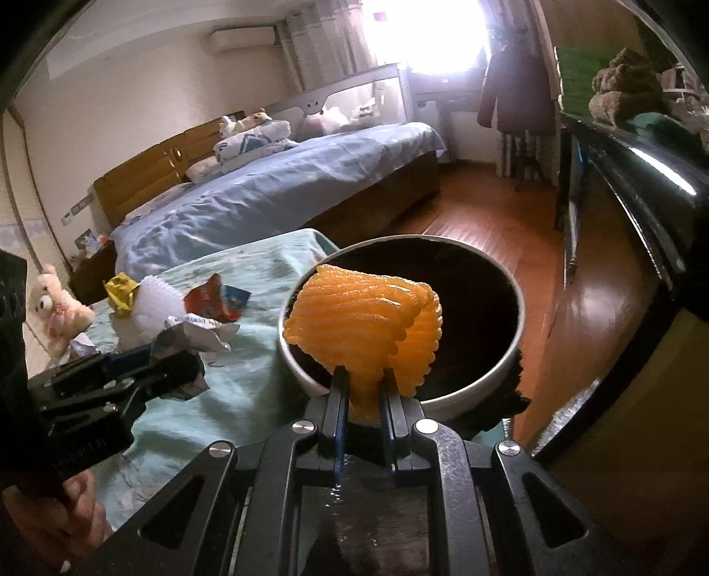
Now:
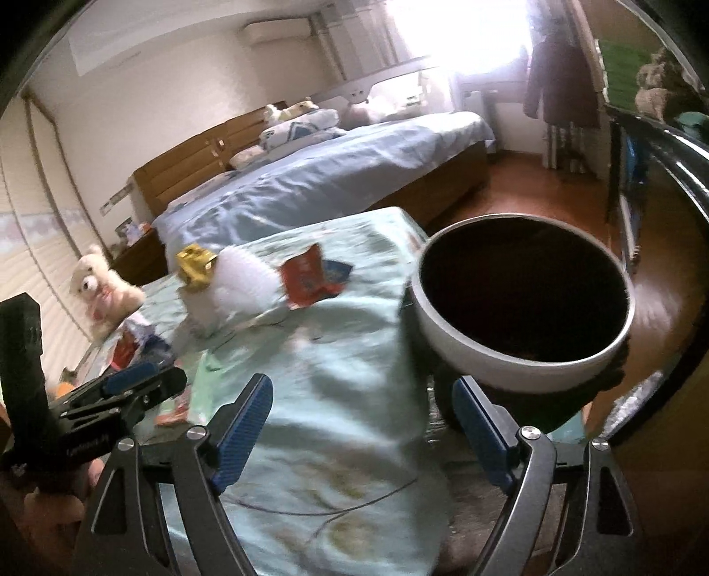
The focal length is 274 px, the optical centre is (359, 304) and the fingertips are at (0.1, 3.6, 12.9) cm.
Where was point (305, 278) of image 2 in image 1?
[206, 306]
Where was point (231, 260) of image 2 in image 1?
[148, 289]
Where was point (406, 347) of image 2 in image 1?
[277, 374]
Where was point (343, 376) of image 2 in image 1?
[222, 399]
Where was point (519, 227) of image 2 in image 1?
[416, 248]
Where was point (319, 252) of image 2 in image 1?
[219, 281]
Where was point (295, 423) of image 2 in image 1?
[184, 437]
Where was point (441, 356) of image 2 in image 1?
[300, 381]
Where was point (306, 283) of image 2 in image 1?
[207, 310]
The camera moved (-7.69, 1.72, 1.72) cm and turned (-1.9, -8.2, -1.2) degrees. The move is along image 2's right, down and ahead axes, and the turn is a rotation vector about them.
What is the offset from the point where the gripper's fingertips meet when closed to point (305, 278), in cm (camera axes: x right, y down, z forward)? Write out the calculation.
Match in image 1: (206, 306)
Lens distortion: too large to triangulate
Depth ≈ 28.4 cm
Right of the camera ≈ -5.8 cm
Down from the camera ≈ -2.8 cm
From the fingertips = (right, down, depth) - fingertips = (-5.8, -2.8, 28.4) - (0.1, 3.6, 12.9) = (-5.9, -6.4, 15.5) cm
Would the fingertips close on that exact spot? no
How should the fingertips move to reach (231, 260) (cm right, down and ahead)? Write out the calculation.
Match in image 1: (148, 289)
Lens distortion: too large to triangulate
Depth ≈ 28.4 cm
Right of the camera ≈ -14.6 cm
Down from the camera ≈ -5.0 cm
From the fingertips = (right, down, depth) - fingertips = (-14.6, -5.0, 28.4) - (0.1, 3.6, 12.9) = (-14.7, -8.6, 15.5) cm
Would the fingertips close on that exact spot? no
